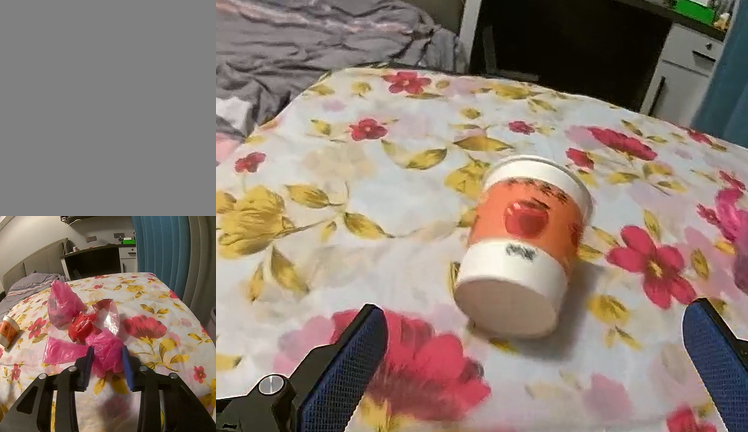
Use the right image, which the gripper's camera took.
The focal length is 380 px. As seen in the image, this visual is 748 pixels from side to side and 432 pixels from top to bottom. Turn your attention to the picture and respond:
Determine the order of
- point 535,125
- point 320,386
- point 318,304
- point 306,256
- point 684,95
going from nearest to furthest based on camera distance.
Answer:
1. point 320,386
2. point 318,304
3. point 306,256
4. point 535,125
5. point 684,95

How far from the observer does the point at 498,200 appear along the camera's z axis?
197 mm

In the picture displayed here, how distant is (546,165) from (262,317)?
0.18m

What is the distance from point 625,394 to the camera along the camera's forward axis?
0.571 ft

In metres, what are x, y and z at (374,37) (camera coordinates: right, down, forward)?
(-0.350, -0.546, 1.039)

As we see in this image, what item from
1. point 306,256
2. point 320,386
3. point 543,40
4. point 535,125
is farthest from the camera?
point 543,40

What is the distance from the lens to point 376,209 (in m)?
0.26

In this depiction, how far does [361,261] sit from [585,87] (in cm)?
140.0

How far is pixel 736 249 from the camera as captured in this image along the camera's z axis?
0.820 ft

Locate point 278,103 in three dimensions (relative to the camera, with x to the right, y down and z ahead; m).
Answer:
(-0.402, -0.211, 0.628)

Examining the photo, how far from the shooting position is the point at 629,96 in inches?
52.00

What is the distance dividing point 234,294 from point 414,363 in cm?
11.6

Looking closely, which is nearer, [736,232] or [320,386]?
[320,386]

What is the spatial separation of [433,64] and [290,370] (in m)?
1.10

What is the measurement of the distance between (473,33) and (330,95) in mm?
951

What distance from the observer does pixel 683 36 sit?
1.07 meters

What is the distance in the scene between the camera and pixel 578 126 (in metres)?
0.43

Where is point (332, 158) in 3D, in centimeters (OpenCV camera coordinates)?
(-12.9, -4.8, 30.1)

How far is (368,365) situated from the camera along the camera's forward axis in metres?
0.10

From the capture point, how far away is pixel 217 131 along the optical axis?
19.80 inches

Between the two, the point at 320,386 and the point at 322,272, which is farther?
the point at 322,272

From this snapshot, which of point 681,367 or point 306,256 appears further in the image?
point 306,256

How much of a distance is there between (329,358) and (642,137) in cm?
45.6
